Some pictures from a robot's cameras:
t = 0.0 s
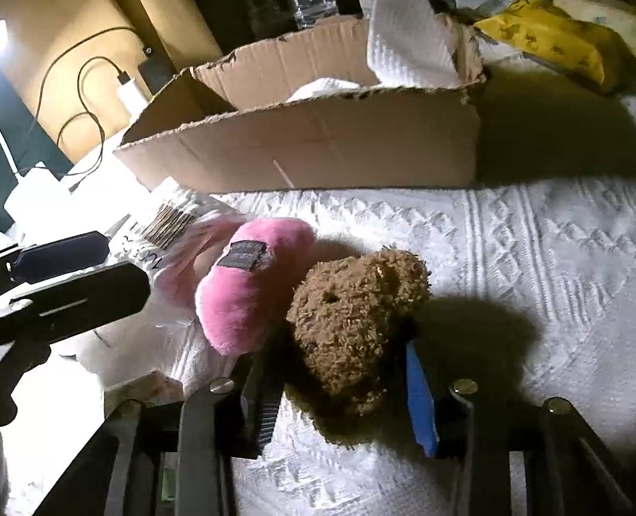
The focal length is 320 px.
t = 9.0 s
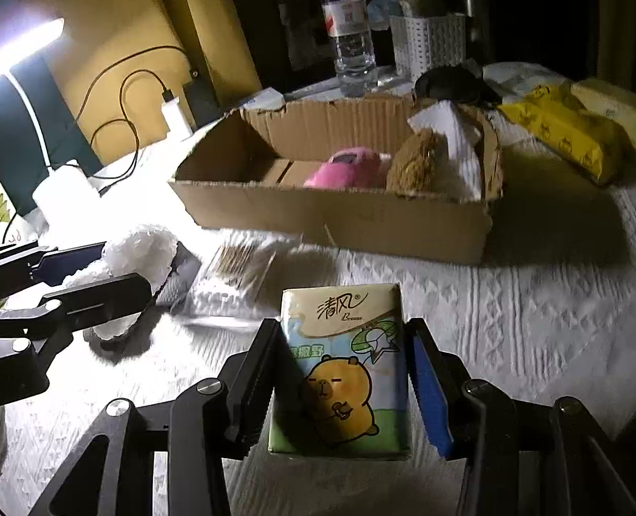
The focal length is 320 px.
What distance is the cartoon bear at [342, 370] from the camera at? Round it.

10 cm.

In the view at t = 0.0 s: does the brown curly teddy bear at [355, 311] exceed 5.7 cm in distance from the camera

Yes.

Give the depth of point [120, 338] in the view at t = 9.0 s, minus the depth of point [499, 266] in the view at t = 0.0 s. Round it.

10 cm.

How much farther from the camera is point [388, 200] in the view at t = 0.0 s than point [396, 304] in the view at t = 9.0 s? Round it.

6 cm.

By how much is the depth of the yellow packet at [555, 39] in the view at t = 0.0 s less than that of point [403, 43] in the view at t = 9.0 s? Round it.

24 cm.

